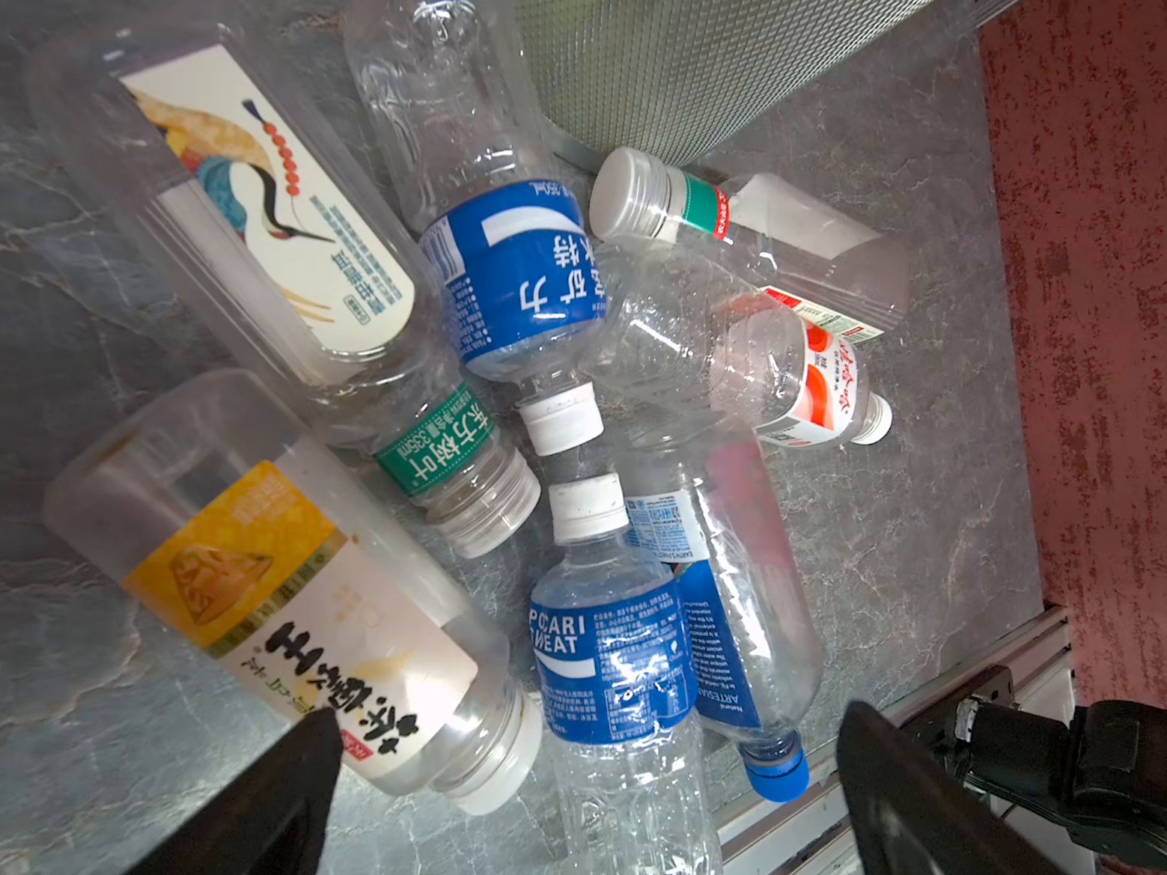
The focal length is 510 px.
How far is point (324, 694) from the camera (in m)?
0.136
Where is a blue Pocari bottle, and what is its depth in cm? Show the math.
Location: (606, 619)
Opposite edges: (543, 703), (693, 679)
Apparent span = sqrt((693 - 543)**2 + (703 - 679)**2) = 152 px
Physical span ~ 5.8 cm
Depth = focal length * physical span / apparent span = 510 * 5.8 / 152 = 19.5 cm
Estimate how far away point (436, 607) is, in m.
0.154
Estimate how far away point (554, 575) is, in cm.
20.7
